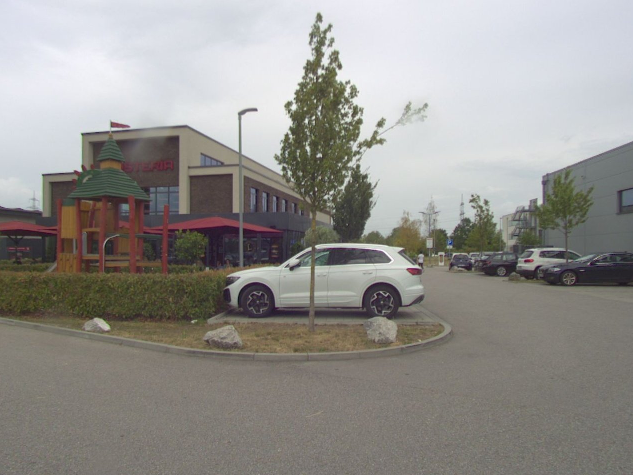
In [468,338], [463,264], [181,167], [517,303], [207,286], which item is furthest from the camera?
[463,264]

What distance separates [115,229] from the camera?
16.1 meters

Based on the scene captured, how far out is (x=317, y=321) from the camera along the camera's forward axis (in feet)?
34.5

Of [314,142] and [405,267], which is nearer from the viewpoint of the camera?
[314,142]

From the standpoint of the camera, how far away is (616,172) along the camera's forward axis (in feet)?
90.1

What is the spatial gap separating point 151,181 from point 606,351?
29.3m

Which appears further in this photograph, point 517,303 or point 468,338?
point 517,303

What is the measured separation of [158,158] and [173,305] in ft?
76.9

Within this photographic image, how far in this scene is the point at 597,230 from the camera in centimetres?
2954

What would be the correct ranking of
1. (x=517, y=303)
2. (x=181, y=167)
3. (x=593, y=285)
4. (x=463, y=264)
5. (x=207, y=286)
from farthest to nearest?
1. (x=463, y=264)
2. (x=181, y=167)
3. (x=593, y=285)
4. (x=517, y=303)
5. (x=207, y=286)

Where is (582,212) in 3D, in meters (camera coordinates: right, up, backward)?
(12.64, 1.13, -24.85)

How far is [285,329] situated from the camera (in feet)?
32.3

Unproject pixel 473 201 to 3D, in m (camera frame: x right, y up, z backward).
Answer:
(12.07, 2.69, -39.76)

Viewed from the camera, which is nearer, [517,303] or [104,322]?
[104,322]

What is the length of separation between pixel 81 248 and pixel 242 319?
21.7 feet

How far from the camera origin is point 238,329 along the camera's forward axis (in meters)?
10.0

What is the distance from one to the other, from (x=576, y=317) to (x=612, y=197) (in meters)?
19.3

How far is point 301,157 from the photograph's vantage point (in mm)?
9068

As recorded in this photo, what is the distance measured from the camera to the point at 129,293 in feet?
36.1

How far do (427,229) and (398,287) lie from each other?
69.8 meters

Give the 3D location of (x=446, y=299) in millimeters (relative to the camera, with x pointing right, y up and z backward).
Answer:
(4230, -1996, -16689)

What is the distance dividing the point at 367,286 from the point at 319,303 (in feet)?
3.74

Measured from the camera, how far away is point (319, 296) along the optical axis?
1137cm
